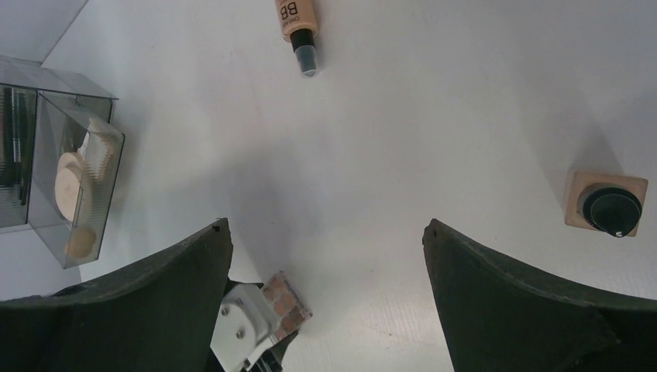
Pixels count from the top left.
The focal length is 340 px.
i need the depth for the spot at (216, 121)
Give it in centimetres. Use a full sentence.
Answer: As far as I can tell, the spot at (216, 121) is 44 cm from the camera.
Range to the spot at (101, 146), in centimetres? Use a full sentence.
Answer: The spot at (101, 146) appears at a camera distance of 50 cm.
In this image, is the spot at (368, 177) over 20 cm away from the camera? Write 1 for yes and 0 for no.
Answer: 1
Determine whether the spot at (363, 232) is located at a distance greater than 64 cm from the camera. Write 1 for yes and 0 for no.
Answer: 0
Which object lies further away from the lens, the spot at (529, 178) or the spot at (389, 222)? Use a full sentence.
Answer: From the camera's viewpoint, the farther of the spot at (529, 178) and the spot at (389, 222) is the spot at (389, 222).
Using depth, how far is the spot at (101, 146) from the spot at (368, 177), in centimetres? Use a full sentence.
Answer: In the real scene, the spot at (101, 146) and the spot at (368, 177) are separated by 42 cm, point to point.
